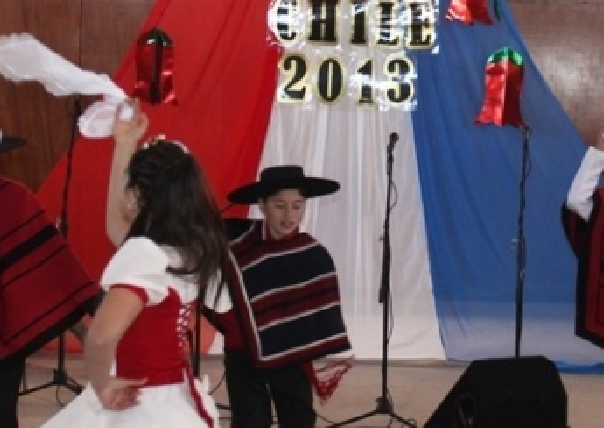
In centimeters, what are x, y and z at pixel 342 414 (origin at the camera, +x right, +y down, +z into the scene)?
(21, 103, 775)

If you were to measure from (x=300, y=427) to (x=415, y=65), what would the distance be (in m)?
4.25

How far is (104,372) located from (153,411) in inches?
6.2

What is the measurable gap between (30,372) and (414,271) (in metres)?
2.36

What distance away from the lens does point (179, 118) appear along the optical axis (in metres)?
8.79

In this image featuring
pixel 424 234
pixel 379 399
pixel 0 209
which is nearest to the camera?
pixel 0 209

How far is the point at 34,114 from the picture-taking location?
10914 millimetres

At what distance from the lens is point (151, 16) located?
346 inches

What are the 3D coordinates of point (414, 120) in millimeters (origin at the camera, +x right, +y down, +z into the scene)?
(674, -564, 9065)

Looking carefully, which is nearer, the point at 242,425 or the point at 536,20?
the point at 242,425

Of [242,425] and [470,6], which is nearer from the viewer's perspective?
[242,425]

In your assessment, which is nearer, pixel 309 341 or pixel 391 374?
pixel 309 341

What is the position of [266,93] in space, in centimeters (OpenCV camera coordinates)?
(-21, -72, 902)

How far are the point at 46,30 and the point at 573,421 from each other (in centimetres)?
520

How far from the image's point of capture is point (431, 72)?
907 cm

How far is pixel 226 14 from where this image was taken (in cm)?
887

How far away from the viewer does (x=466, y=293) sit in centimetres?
908

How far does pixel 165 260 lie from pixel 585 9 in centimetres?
794

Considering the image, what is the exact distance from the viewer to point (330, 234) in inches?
359

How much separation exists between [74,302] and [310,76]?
435 cm

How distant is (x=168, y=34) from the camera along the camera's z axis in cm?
882

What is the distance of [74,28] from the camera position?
431 inches

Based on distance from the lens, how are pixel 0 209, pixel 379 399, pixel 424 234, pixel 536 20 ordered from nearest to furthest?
pixel 0 209
pixel 379 399
pixel 424 234
pixel 536 20
